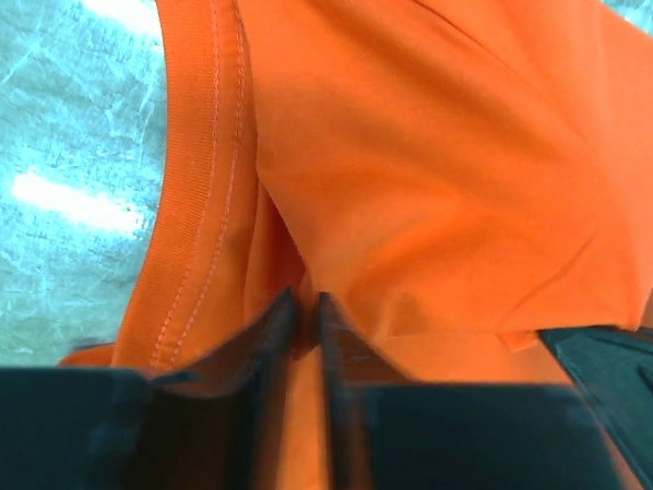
Camera-to-surface at (105, 199) range? (Unit: centimeters)
15.4 centimeters

How far off is the surface at (275, 40) from whoever took this picture? (Unit: centimeters)
14.3 centimeters

From where this photo was taken, how far away is the surface at (110, 3)? (Unit: centimeters)
13.6 centimeters

Need depth of the surface at (550, 247) from the camera. (Unit: centimeters)
17.3 centimeters

Find the distance between the surface at (69, 397) and the camera. (Unit: centimeters)
3.3 centimeters

